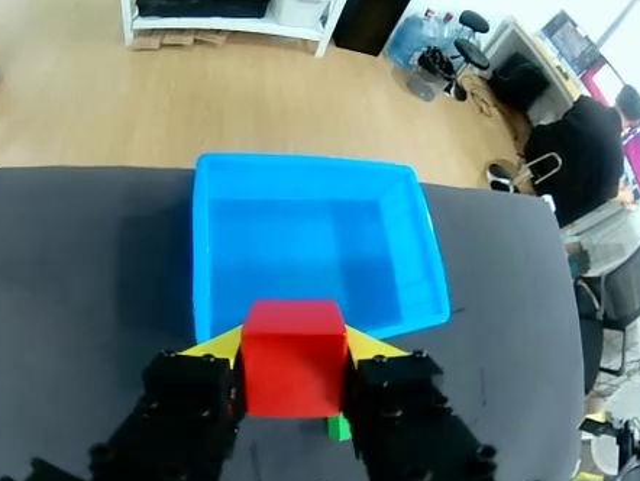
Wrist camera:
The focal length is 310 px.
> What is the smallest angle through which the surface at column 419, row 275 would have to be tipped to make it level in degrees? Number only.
88
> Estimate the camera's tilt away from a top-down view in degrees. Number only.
28
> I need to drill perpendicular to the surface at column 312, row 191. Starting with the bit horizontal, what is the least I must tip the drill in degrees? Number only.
6
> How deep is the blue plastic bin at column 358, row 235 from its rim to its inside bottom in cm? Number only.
7.1
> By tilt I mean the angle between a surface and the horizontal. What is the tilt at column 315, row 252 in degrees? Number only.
4
